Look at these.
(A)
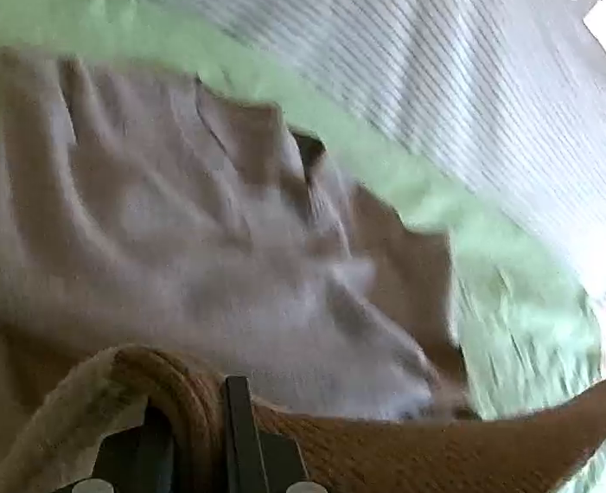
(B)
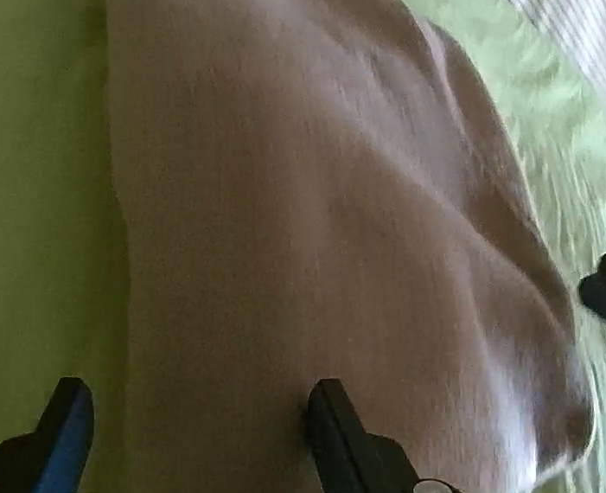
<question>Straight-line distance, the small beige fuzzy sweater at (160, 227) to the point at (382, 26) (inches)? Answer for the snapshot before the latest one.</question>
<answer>11</answer>
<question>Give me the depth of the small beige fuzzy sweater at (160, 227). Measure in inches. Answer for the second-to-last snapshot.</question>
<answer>14</answer>
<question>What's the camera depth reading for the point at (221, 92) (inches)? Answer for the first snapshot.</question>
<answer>18</answer>
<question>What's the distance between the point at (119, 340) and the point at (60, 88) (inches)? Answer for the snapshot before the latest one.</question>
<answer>7</answer>
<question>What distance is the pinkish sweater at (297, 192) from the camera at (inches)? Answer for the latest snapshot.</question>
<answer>6</answer>
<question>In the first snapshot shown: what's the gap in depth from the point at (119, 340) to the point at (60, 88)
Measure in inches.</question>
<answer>2</answer>
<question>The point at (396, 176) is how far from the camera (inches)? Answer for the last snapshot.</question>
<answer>7</answer>
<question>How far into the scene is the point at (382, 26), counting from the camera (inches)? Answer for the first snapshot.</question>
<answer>19</answer>
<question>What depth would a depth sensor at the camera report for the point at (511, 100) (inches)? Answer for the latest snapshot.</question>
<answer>18</answer>
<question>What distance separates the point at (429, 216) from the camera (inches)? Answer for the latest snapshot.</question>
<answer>7</answer>
